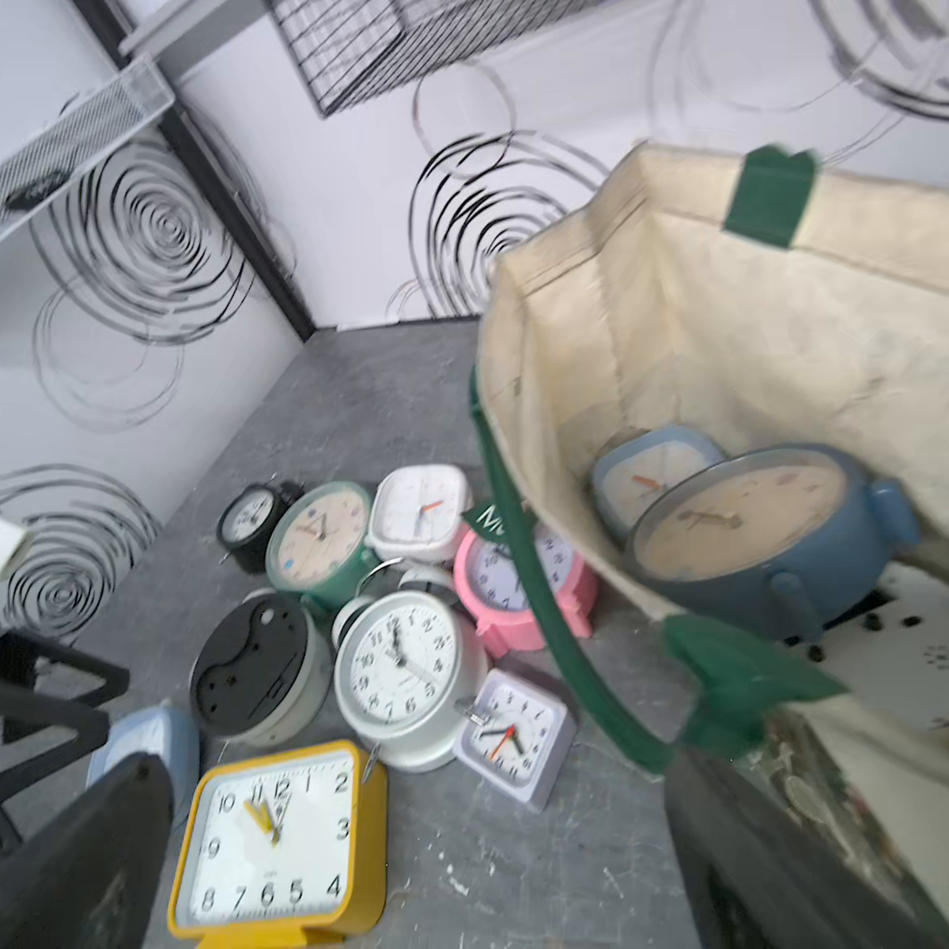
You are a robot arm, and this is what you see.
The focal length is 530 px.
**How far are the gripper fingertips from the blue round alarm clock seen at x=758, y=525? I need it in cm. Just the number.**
26.6

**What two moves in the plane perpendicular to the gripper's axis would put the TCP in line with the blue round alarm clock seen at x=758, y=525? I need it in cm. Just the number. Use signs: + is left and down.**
(-18.2, 6.3)

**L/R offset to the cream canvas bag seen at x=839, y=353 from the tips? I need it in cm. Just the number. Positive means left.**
-20.2

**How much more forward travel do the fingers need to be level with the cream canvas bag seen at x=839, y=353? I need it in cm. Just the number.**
19.2

